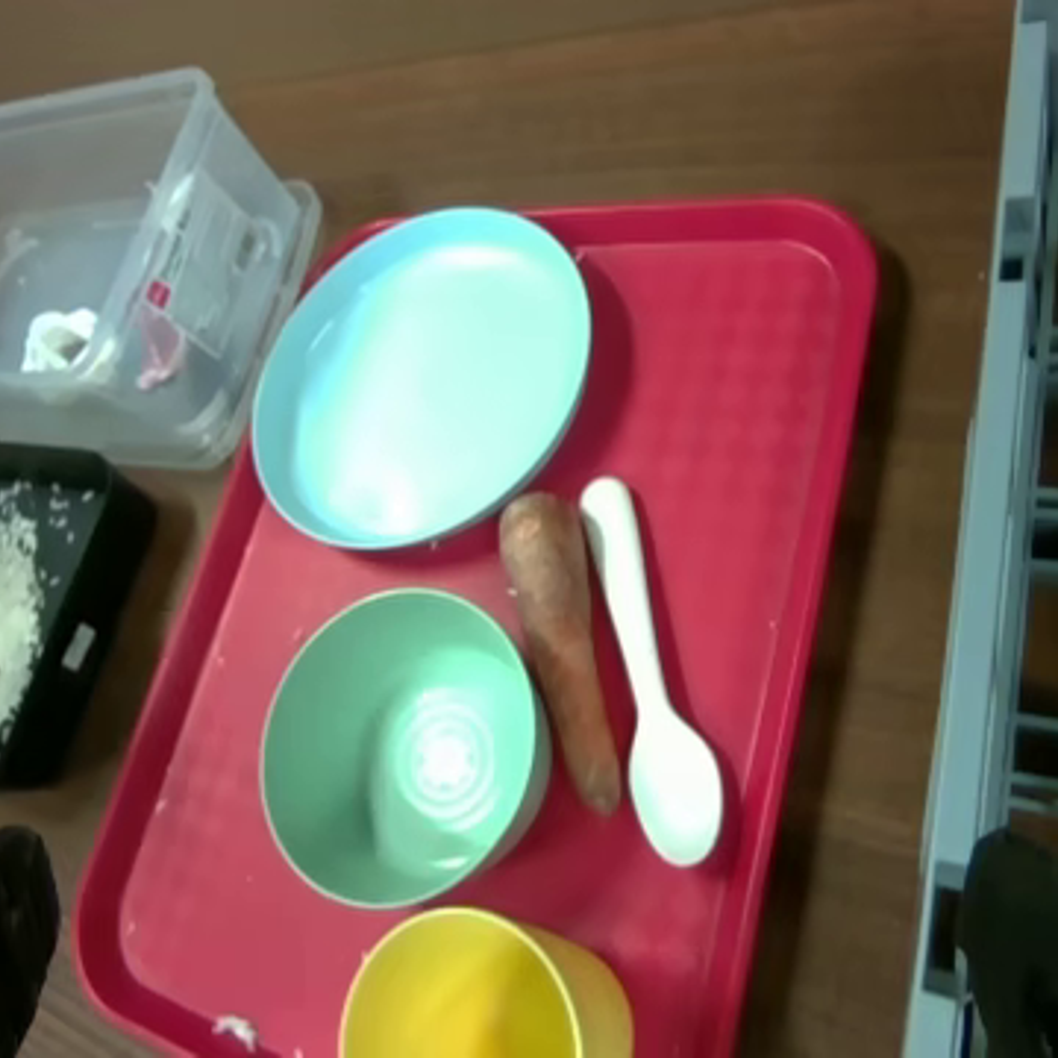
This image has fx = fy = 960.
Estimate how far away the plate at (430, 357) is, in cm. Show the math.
True span ≈ 18.5 cm
Edges: (286, 518), (560, 244)
Span in the image = sqrt((560 - 286)^2 + (518 - 244)^2) = 387 px
Depth = focal length * true span / span in the image = 960 * 18.5 / 387 = 45.9 cm
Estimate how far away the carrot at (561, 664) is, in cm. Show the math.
True span ≈ 12.1 cm
Edges: (534, 496), (585, 803)
Span in the image = sqrt((585 - 534)^2 + (803 - 496)^2) = 311 px
Depth = focal length * true span / span in the image = 960 * 12.1 / 311 = 37.4 cm
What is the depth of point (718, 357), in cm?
41.1
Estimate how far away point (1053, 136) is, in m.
0.334
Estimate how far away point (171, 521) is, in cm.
52.4
